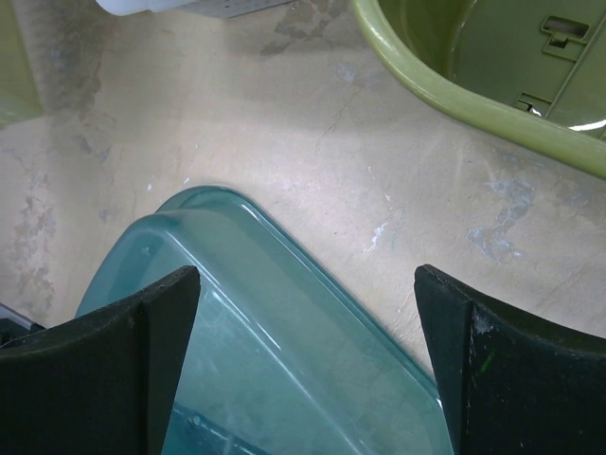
> Where along the depth axis is the point at [77, 271], counting from the camera, in cm?
47.1 cm
> How do the teal tub at [246, 313] and the point at [77, 228] compare, which is closer to the camera?
the teal tub at [246, 313]
> How far off is the point at [423, 434] from the point at [24, 310], in cm?
56.1 cm
